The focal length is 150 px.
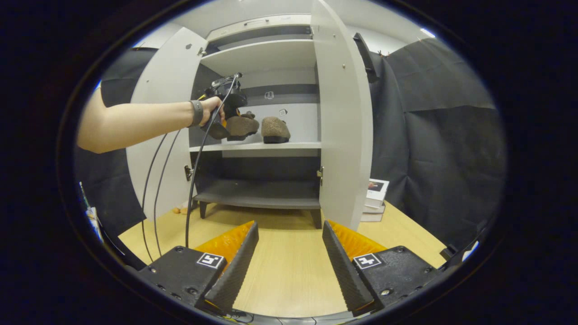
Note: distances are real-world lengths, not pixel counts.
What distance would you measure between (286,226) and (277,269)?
0.21 m

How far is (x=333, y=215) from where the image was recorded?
0.26m

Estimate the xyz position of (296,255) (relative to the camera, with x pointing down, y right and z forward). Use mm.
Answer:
(281, 17, 331)

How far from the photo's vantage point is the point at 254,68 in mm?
552

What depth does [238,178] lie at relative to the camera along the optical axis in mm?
692

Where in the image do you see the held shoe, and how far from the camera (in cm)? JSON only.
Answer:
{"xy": [241, 126], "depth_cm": 40.4}

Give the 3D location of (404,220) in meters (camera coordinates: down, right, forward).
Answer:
(0.259, 0.481, 0.423)

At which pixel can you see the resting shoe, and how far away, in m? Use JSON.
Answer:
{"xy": [275, 129], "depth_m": 0.376}

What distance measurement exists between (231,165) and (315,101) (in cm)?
55.5

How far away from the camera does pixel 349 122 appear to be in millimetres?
183

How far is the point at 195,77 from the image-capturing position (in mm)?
373

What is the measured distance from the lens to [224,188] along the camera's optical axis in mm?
538

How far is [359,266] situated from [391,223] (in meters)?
0.56

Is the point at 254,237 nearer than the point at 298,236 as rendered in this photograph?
Yes

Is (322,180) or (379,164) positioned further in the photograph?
(379,164)

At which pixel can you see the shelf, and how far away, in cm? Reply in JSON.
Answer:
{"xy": [271, 146], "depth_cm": 39.8}

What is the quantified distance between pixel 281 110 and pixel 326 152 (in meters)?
0.42

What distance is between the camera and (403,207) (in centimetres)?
88.7

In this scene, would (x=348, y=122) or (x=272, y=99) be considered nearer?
(x=348, y=122)

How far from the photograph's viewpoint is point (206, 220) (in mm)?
486
